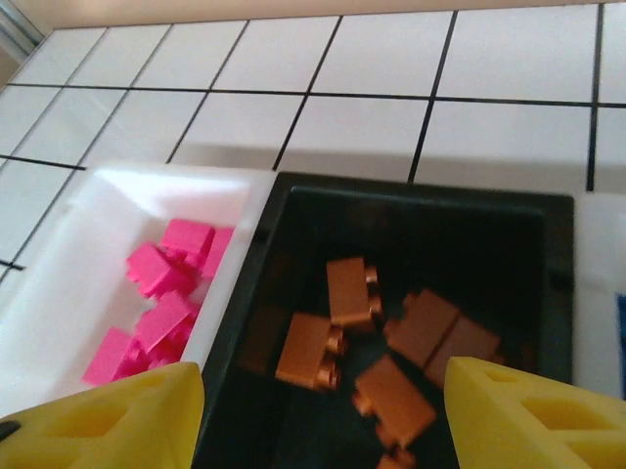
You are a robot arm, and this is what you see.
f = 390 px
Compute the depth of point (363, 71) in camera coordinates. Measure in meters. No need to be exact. Point (363, 71) sits about 0.31 m away.
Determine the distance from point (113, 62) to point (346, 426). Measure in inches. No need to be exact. About 17 in apart.
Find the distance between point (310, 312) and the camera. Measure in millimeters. It's about 206 mm away.
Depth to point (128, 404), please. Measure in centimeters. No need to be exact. Around 7 cm.
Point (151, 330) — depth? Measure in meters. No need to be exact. 0.21 m, roughly.
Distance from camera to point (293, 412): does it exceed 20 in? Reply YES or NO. NO
